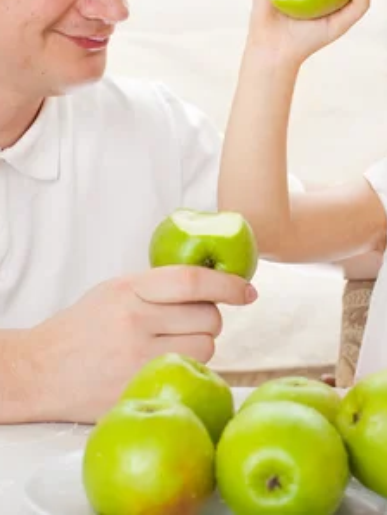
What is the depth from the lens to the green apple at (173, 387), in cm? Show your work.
Edges: (137, 372), (233, 416)
Actual span across the line of sight: about 7.9 cm
Apparent span = sqrt((233 - 137)^2 + (416 - 372)^2) = 106 px
Focal length: about 1280 px
Distance = focal length * actual span / apparent span = 1280 * 7.9 / 106 = 95.4 cm
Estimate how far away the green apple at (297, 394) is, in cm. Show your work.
Edges: (251, 391), (340, 403)
Actual span across the line of sight: about 6.7 cm
Apparent span = sqrt((340 - 251)^2 + (403 - 391)^2) = 90 px
Distance = focal length * actual span / apparent span = 1280 * 6.7 / 90 = 95.3 cm
